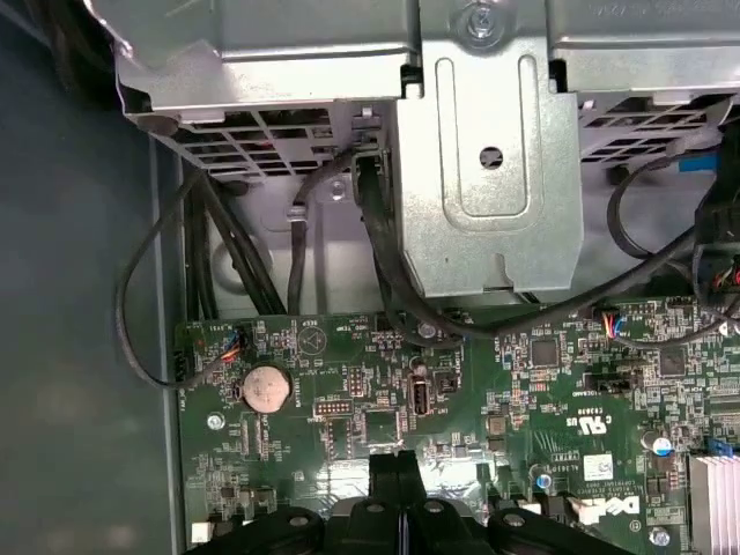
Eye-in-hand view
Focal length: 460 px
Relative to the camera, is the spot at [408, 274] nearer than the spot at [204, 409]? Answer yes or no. yes
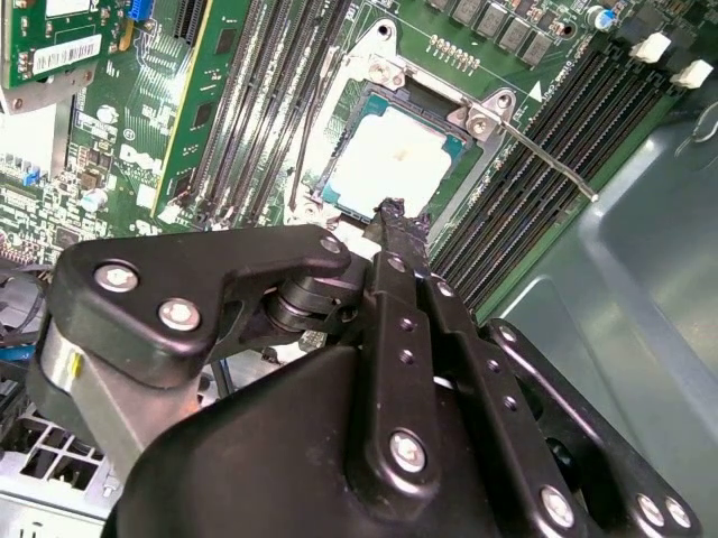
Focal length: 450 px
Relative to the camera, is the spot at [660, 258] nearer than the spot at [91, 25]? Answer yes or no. no
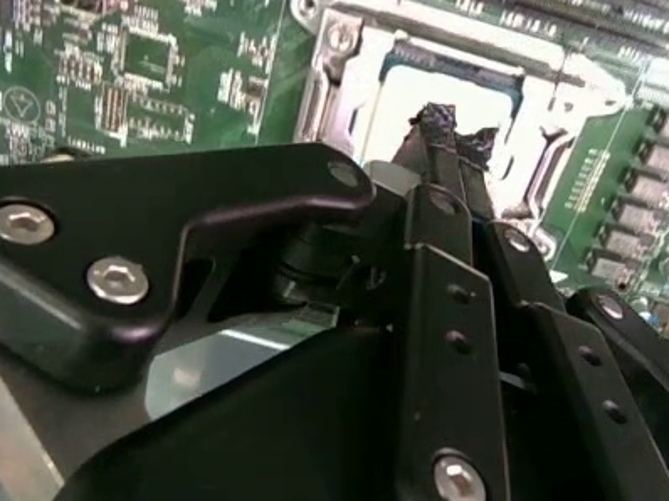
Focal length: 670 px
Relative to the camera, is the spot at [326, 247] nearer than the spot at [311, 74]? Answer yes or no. yes
